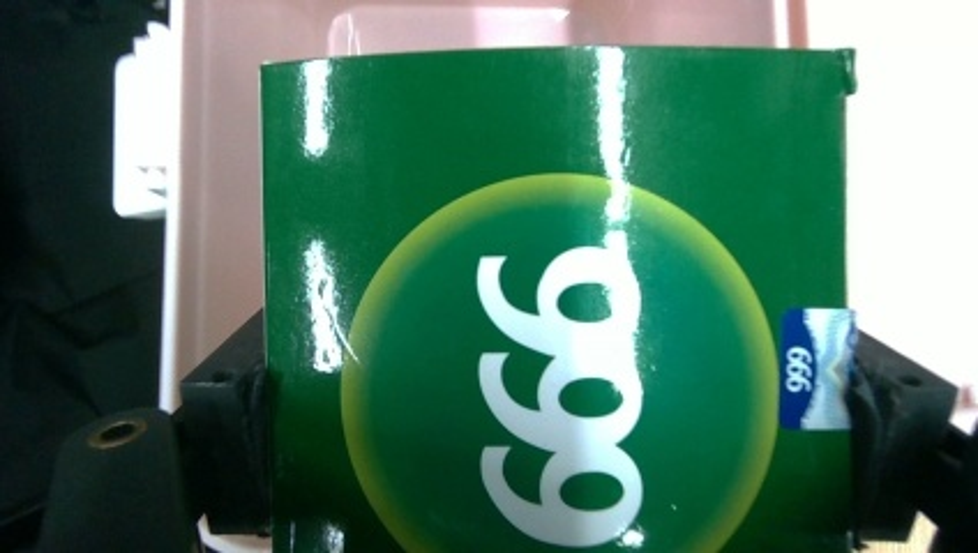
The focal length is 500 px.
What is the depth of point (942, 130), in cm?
27.7
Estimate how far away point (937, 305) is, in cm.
26.7
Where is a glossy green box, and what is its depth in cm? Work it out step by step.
Position in the image: (554, 213)
Edges: (265, 297), (844, 300)
Apparent span = √((844 − 265)² + (300 − 297)²) = 579 px
Real span ≈ 7.8 cm
Distance = focal length × real span / apparent span = 500 × 7.8 / 579 = 6.7 cm
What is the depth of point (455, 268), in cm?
6.5
